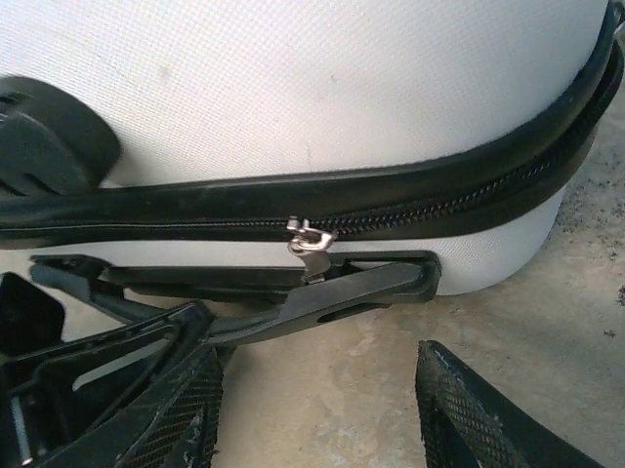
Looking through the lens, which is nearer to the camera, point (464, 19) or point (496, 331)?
point (464, 19)

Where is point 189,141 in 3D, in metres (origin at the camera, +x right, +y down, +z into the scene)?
(-0.032, -0.023, 0.099)

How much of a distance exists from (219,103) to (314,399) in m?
0.15

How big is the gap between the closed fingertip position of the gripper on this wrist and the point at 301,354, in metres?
0.11

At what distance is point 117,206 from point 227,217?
0.129ft

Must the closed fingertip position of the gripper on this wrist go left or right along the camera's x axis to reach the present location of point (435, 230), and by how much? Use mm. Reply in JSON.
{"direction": "right", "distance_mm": 34}

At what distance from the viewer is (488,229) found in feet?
0.38

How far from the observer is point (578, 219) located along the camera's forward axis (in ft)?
0.63

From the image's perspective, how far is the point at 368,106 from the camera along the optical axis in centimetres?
8.6

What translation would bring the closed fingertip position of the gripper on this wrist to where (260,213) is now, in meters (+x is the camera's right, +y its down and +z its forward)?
(-0.017, -0.038, 0.015)

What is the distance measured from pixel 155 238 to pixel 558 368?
0.563 ft

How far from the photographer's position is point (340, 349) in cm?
19.8

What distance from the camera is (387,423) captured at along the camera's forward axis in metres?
0.17

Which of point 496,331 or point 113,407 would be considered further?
point 496,331

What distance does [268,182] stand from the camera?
10.3 centimetres

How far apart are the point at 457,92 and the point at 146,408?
0.284 feet

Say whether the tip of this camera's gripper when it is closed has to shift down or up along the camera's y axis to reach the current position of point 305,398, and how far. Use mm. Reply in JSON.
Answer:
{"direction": "down", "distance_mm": 50}

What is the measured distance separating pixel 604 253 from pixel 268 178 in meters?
0.17

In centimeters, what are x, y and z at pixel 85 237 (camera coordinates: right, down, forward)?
(-9.0, 0.2, 15.0)

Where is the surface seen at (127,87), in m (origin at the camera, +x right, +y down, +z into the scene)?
(-0.044, -0.034, 0.090)

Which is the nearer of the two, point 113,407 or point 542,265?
point 113,407

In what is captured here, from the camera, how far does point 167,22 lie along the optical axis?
3.03 inches

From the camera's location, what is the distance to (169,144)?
0.10 metres

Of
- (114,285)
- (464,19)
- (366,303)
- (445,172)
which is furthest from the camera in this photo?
(114,285)

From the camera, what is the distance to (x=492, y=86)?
0.08 meters

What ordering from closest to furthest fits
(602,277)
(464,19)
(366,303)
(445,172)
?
(464,19)
(445,172)
(366,303)
(602,277)

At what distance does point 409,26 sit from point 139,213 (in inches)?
3.83
